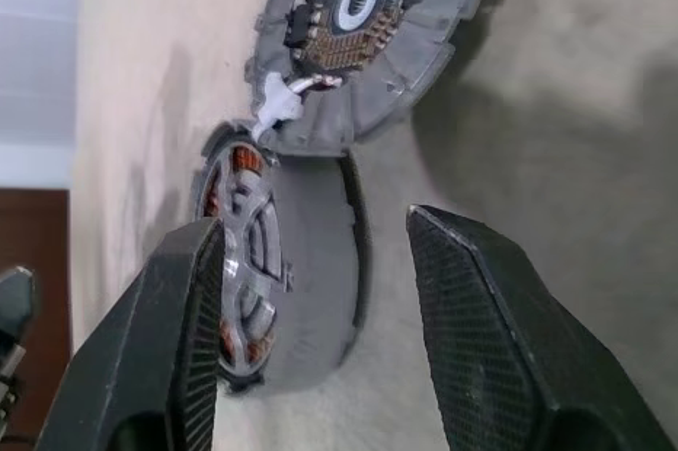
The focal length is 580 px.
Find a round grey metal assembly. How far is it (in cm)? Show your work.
Position in the image: (288, 211)
Opposite edges: (268, 152), (307, 386)
Size in the image = √((307 − 268)² + (386 − 152)²) = 237 px
True size ≈ 6.4 cm
Distance from the camera = focal length × true size ÷ size in the image = 580 × 6.4 ÷ 237 = 15.7 cm
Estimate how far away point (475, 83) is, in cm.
11.5
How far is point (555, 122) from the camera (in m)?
0.097
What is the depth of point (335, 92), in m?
0.139
